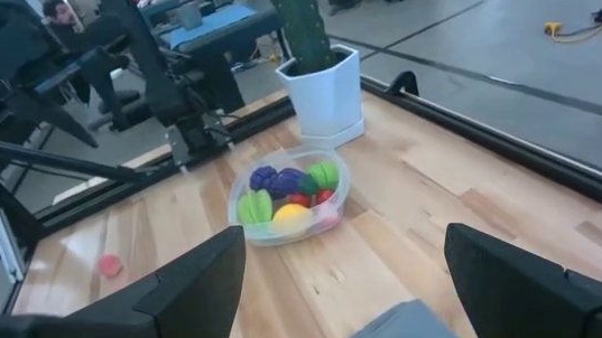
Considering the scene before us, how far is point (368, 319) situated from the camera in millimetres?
360

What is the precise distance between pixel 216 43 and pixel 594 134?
174.4 centimetres

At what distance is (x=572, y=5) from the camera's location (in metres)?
2.892

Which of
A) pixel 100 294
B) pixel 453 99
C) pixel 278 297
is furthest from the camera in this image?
pixel 453 99

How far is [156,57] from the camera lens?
0.637 metres

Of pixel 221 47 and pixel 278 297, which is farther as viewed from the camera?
pixel 221 47

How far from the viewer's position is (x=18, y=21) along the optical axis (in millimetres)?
331

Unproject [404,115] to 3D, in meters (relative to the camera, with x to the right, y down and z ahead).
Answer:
(0.187, -0.096, 0.654)

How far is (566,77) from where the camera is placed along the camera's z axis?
2.101m

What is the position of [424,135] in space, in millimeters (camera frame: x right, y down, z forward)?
(201, -54, 586)

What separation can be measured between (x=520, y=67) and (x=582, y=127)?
2.584 ft

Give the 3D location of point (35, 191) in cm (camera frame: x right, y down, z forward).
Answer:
(-221.9, 19.4, 306.7)

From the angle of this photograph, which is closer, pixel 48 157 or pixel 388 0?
pixel 48 157

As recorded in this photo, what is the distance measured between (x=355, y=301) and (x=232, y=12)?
1169 millimetres

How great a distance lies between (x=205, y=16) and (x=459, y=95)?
5.480ft

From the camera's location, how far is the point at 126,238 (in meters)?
0.619

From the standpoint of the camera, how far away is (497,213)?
0.414 m

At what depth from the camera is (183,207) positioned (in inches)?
25.23

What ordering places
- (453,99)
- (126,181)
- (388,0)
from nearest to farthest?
1. (126,181)
2. (453,99)
3. (388,0)

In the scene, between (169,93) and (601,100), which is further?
(601,100)

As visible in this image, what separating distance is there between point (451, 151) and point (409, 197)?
113 mm

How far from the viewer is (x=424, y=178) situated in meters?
0.504

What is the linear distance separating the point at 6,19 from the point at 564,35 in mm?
3169
